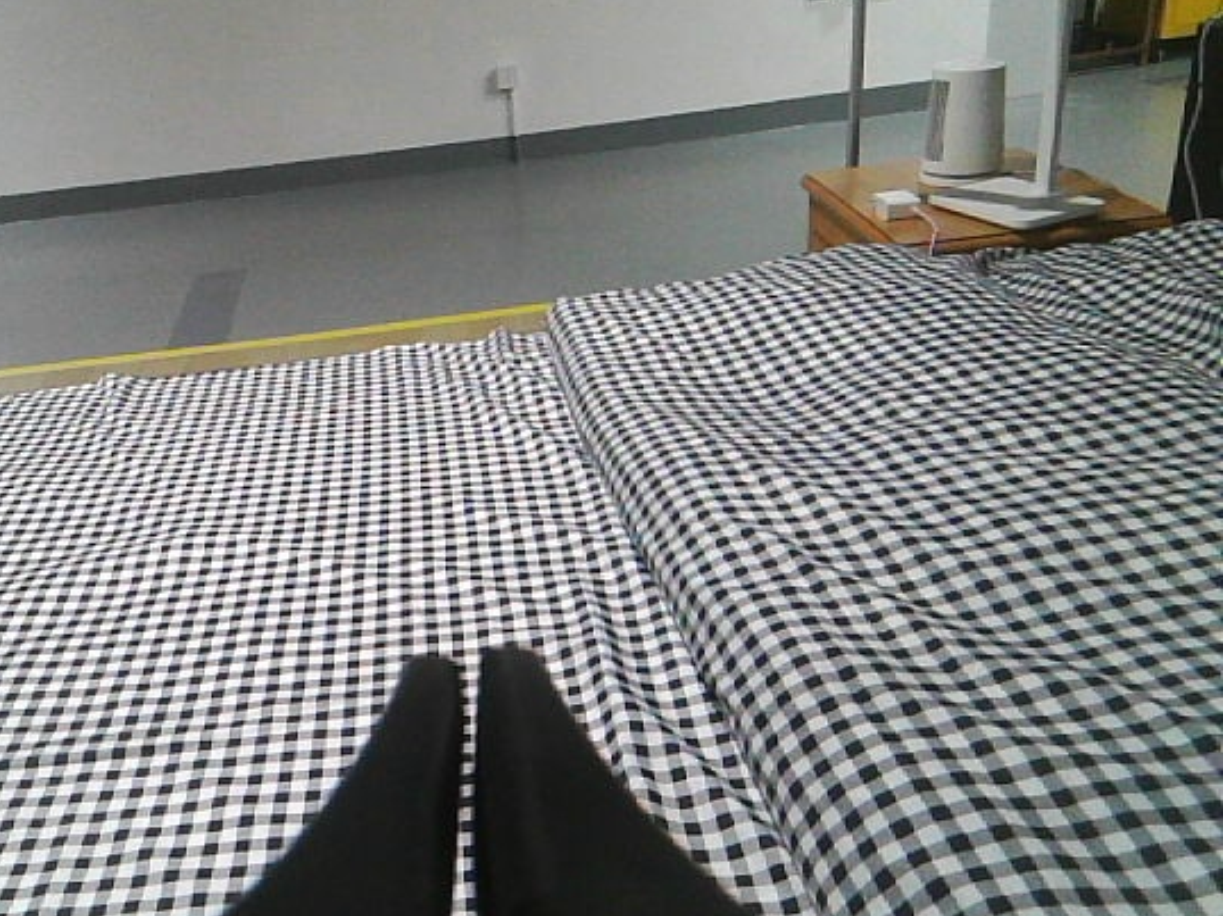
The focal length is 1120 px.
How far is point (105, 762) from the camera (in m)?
0.804
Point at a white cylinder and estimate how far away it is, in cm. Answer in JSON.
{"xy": [967, 89], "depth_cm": 182.7}
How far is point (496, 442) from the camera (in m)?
1.211
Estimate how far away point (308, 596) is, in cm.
97.5
